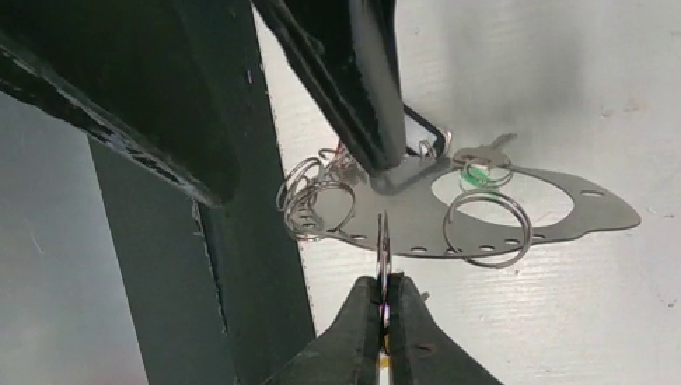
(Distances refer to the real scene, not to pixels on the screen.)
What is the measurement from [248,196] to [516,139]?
166 mm

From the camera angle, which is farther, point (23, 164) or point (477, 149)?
point (23, 164)

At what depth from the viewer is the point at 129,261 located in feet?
1.350

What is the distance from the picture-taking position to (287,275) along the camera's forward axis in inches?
15.11

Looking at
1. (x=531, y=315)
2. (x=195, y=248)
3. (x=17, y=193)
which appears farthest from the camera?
(x=17, y=193)

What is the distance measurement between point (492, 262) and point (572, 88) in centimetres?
10.7

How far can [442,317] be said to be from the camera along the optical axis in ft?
1.184

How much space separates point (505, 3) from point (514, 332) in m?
0.188

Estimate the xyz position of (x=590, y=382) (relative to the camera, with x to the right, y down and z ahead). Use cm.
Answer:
(14.8, 11.3, 34.2)

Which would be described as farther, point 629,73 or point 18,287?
point 18,287

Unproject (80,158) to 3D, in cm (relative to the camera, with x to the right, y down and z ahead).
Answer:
(-16.7, -2.1, 40.7)

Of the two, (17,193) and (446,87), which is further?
(17,193)

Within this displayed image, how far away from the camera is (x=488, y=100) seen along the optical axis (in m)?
0.333

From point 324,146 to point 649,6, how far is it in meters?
0.191

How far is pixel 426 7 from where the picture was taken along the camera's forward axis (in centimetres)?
33.3

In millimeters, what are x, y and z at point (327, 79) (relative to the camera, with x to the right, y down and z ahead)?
(-2, -21, 112)

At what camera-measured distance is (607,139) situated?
1.046 feet

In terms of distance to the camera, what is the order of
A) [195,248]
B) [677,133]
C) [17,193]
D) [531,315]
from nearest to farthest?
[677,133] < [531,315] < [195,248] < [17,193]

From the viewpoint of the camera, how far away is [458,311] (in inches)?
14.08

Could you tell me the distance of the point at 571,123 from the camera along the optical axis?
32.3 cm

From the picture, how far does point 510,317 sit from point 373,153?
25.3cm

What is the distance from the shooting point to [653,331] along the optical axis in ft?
1.075

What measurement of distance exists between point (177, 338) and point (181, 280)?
0.131 feet
